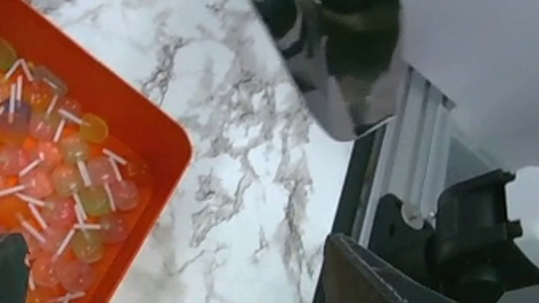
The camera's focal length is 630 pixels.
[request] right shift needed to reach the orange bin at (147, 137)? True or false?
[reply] false
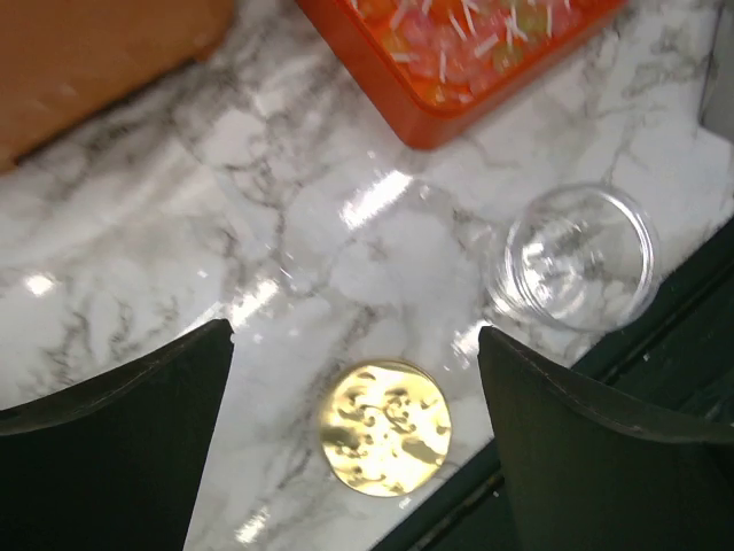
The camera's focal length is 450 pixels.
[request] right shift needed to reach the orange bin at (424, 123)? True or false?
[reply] true
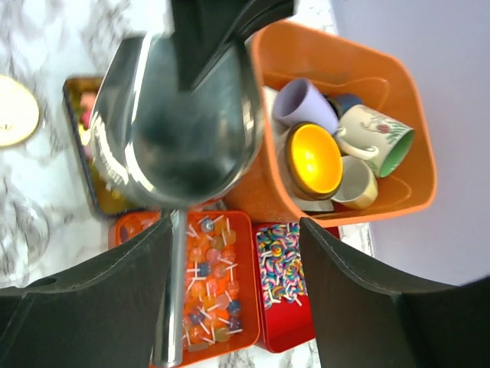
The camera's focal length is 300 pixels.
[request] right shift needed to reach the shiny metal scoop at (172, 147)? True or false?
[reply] false
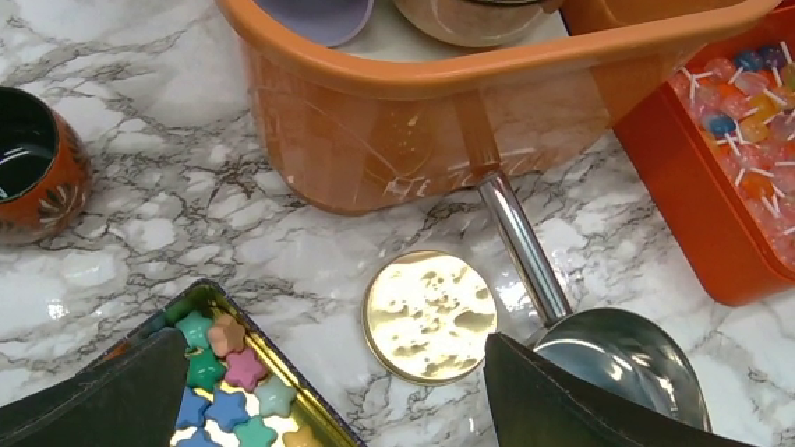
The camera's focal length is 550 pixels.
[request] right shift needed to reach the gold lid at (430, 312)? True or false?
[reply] true
